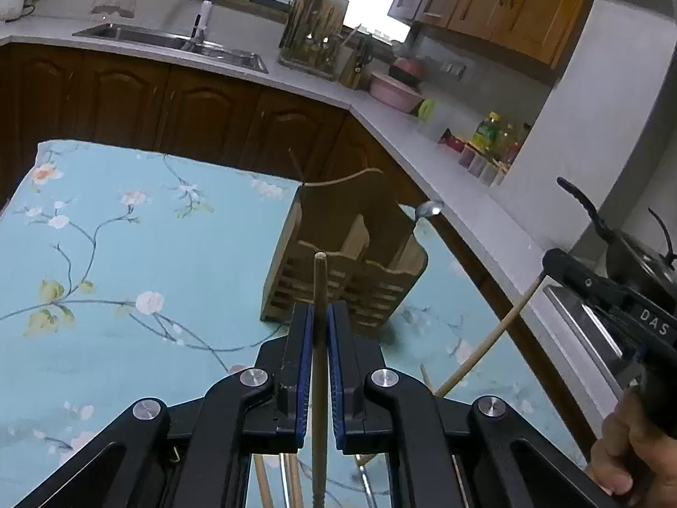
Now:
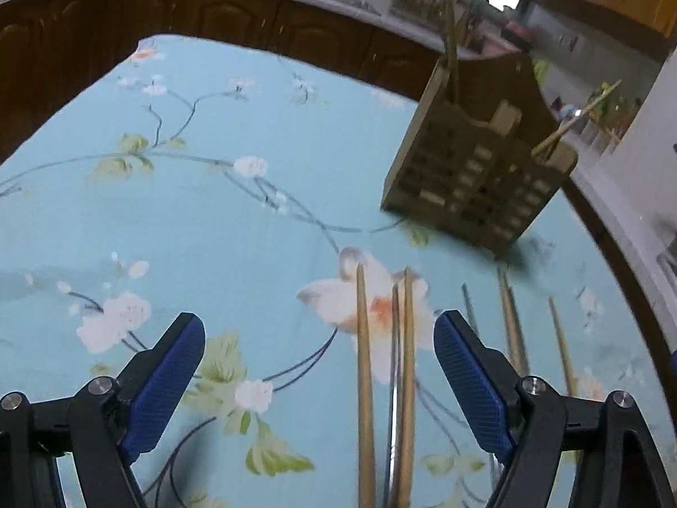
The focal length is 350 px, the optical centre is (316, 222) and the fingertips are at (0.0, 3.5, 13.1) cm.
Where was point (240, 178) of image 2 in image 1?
[142, 316]
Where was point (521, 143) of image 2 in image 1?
[370, 262]
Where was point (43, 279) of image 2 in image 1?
[22, 430]
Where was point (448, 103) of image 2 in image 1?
[303, 242]
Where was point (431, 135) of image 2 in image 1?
[291, 266]
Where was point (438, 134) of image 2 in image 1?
[298, 265]
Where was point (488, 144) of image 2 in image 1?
[341, 268]
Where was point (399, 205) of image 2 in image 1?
[275, 317]
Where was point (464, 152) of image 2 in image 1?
[322, 275]
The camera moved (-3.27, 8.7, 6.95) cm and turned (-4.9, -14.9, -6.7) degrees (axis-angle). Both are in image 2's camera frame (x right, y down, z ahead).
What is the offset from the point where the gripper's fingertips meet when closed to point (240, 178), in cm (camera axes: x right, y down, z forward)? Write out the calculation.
Match in image 1: (142, 316)
Lens distortion: too large to triangulate
Estimated depth ≈ 28.8 cm
Right of the camera ≈ -6.4 cm
Down from the camera ≈ -3.8 cm
Offset = (right, down, depth) − fingertips = (-6.4, -3.8, 28.8) − (0.0, 3.5, 13.1) = (-6.4, -7.3, 15.7) cm
Between the fingers? no
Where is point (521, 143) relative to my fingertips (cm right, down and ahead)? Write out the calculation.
Match in image 1: (370, 262)
Lens distortion: too large to triangulate
Estimated depth ≈ 24.8 cm
Right of the camera ≈ 17.0 cm
Down from the camera ≈ -6.5 cm
Offset = (right, down, depth) − fingertips = (17.0, -6.5, 24.8) − (0.0, 3.5, 13.1) = (17.0, -10.0, 11.7) cm
Between the fingers? no
